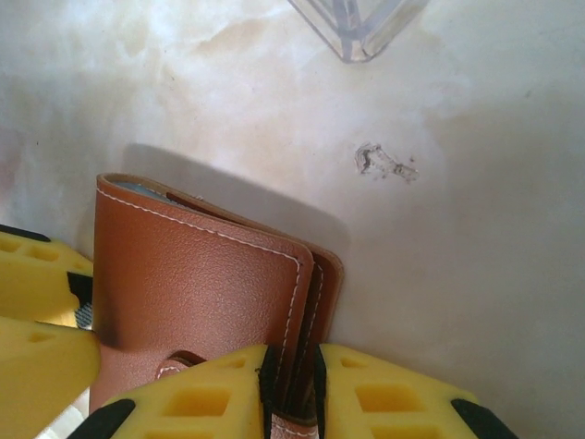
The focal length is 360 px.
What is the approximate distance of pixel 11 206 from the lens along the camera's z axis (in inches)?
6.62

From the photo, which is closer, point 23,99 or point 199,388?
point 199,388

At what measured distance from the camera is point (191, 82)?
0.101 metres

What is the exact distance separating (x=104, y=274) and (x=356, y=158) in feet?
0.276

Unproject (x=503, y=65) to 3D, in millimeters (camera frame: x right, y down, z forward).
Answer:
(38, -28, 64)

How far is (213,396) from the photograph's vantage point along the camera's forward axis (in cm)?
7.0

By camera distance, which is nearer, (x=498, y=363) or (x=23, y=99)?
(x=498, y=363)

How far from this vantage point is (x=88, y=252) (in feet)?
0.471

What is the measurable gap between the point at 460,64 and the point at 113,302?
11.2 centimetres

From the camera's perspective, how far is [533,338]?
0.070 m

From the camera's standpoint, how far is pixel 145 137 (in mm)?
114

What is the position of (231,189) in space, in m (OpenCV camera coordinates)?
(-0.017, -0.008, 0.101)

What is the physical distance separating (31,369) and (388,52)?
0.111 meters

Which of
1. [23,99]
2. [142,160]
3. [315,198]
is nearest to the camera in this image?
[315,198]

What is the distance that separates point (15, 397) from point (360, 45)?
0.114m

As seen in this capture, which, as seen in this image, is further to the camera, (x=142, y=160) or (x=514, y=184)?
(x=142, y=160)

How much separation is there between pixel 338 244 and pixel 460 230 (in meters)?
0.027

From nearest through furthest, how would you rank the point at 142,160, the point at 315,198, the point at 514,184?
the point at 514,184, the point at 315,198, the point at 142,160

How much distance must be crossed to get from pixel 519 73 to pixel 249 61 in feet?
0.194

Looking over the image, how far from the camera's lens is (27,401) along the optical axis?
89mm

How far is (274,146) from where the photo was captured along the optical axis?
9.1cm

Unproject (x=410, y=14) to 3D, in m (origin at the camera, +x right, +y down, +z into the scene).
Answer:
(0.023, -0.040, 0.070)

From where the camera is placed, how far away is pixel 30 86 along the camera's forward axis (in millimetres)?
142
